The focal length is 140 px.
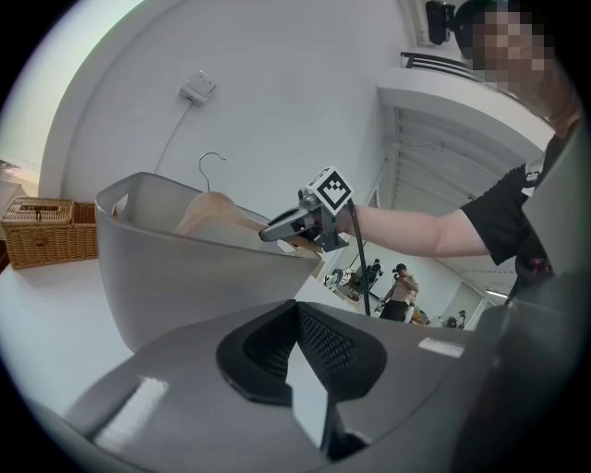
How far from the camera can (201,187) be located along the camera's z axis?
16.20 inches

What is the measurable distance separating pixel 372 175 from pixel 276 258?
1.938m

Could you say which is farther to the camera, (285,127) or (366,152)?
(366,152)

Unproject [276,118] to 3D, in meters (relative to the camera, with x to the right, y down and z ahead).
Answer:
(-0.073, -0.461, 0.458)

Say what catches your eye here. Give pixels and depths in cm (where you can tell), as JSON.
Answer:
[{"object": "container", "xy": [184, 268], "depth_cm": 11.6}, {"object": "hanger", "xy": [211, 212]}]

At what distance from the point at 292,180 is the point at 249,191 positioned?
24.3 cm

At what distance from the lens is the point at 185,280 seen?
0.396 ft

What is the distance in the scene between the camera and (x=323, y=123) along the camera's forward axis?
24.64 inches

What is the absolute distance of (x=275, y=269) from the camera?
7.69 inches

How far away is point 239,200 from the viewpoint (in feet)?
1.756

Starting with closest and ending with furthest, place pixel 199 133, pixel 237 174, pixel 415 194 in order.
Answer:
1. pixel 199 133
2. pixel 237 174
3. pixel 415 194

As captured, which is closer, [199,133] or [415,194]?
[199,133]

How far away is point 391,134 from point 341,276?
3126 millimetres

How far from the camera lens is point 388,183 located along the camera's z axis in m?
2.281

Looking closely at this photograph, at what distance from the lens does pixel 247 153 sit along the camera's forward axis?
464 mm

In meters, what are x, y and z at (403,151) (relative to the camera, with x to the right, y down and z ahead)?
(1.605, -1.242, 1.578)

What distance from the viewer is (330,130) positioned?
0.688 metres

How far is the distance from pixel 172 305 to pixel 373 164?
1.969 meters
